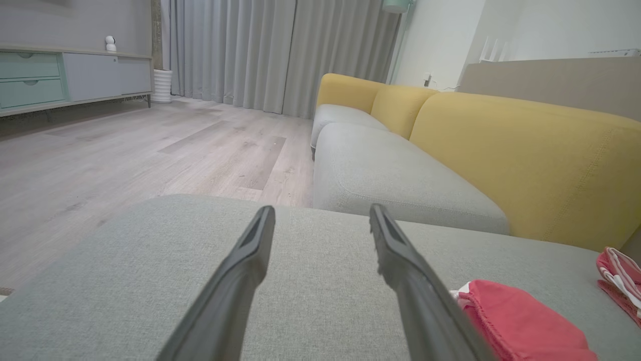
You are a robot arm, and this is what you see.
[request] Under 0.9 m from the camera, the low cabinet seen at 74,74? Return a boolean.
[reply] False
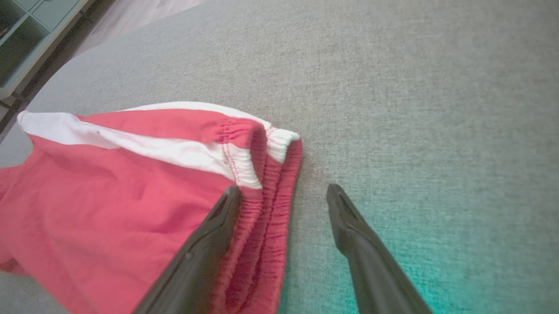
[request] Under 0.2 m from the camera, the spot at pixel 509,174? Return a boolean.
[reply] True
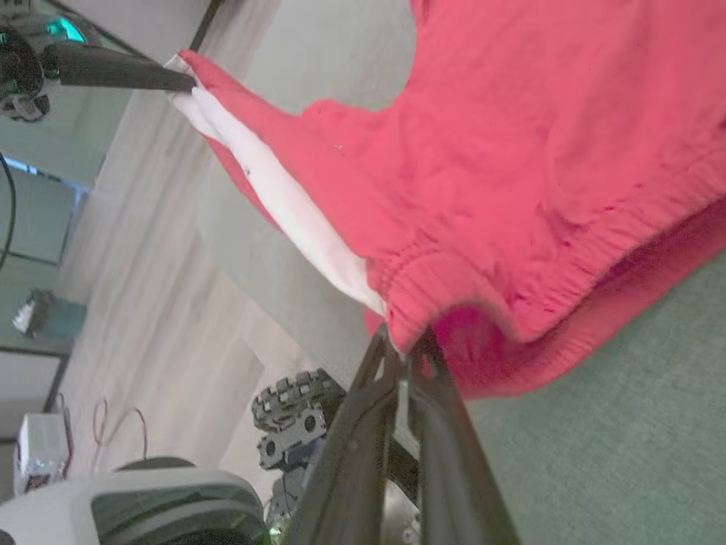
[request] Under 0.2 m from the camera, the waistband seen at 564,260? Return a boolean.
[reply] True
